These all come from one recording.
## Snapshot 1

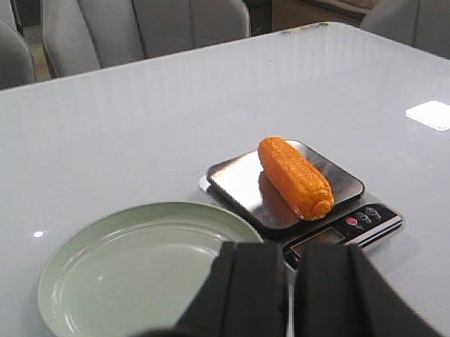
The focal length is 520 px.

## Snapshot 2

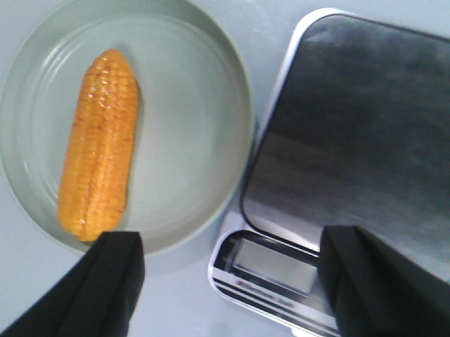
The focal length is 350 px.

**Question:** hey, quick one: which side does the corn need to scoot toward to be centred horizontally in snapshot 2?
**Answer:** right

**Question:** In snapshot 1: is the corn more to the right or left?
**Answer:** right

